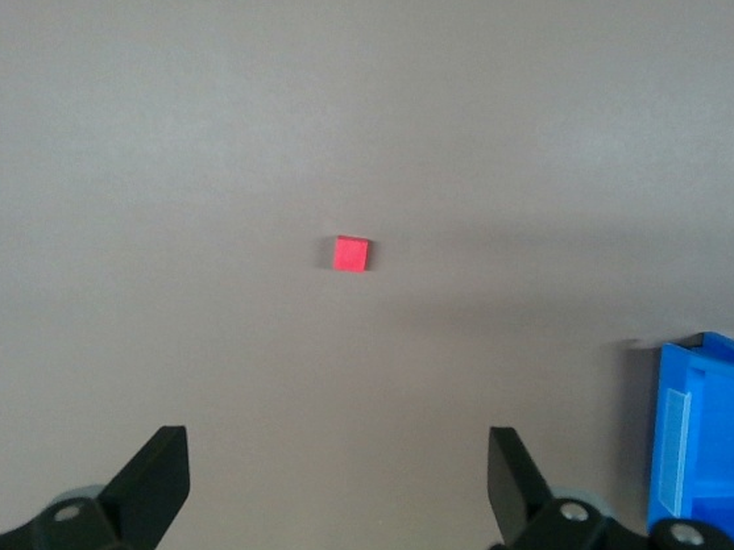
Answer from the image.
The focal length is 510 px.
Operator: Need depth of the spot at pixel (380, 192) from the camera. Tell me briefly.
Robot: Depth: 56.9cm.
Operator: So how far away from us is the red cube at (352, 254) in this picture? Tell me briefly.
Robot: About 56.5cm from the camera.
Operator: What's the depth of the spot at pixel (88, 137) in this frame? Tell me briefly.
Robot: The spot at pixel (88, 137) sits about 56.2cm away.
Operator: Distance of the spot at pixel (248, 65) from the lens? Tell me briefly.
Robot: 54.5cm from the camera.
Operator: What depth does the camera see the spot at pixel (497, 134) at? Tell me briefly.
Robot: Somewhere near 55.6cm.
Operator: Where along the depth axis is the spot at pixel (48, 98), counting from the camera? Tell me briefly.
Robot: I'd estimate 55.5cm.
